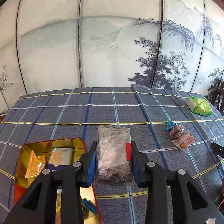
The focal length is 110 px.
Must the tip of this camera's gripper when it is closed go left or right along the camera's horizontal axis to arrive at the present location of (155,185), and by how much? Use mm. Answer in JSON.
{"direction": "right", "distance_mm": 26}

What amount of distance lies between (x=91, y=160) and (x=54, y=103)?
0.437 m

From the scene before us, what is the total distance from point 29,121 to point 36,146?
20.1cm

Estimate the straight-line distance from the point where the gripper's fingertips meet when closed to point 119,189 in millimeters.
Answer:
138

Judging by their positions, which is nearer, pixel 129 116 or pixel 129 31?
pixel 129 116

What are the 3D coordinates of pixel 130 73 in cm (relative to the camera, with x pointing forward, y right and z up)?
(68.1, 12.2, 26.0)

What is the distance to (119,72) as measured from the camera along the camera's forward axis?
0.674 m

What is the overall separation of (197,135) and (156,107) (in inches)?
8.63

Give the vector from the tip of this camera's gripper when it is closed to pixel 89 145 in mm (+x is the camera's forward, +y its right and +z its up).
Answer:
(150, -66, -50)

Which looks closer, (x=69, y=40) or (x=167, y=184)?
(x=167, y=184)

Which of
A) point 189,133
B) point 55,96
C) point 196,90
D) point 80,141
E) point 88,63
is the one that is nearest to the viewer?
point 80,141

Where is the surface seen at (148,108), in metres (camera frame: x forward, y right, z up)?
(0.427, 0.150, 0.016)

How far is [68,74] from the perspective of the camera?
2.133 ft

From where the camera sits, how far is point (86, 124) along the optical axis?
34.2cm

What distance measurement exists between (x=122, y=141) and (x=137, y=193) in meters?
0.167

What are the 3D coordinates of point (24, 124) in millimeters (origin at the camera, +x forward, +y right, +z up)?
(318, -358, -46)

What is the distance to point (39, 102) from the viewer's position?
44.3cm

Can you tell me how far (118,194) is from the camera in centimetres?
17.5

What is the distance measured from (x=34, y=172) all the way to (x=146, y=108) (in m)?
0.442

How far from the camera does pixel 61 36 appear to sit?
482 millimetres

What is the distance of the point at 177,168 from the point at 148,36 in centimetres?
70.1

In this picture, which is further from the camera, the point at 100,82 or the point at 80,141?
the point at 100,82

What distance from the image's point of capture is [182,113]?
0.412m

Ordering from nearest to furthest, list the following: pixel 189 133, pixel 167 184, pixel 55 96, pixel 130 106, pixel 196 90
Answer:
pixel 167 184 → pixel 189 133 → pixel 130 106 → pixel 55 96 → pixel 196 90

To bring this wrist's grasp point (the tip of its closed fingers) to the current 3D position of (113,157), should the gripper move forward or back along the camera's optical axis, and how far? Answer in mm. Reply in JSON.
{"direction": "back", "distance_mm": 33}

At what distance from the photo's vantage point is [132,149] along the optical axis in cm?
10.1

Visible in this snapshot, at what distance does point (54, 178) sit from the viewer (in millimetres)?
62
